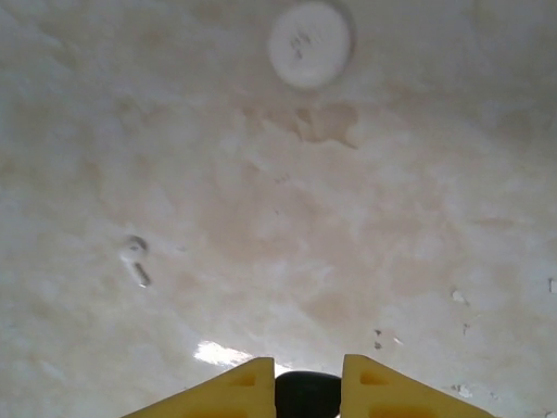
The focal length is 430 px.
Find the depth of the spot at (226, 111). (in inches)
11.2 inches.
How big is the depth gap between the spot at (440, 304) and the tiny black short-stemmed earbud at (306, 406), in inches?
6.0 inches.
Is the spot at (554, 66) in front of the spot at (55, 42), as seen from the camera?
Yep.
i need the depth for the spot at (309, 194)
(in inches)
10.5 inches.
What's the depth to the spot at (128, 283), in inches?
12.1 inches.
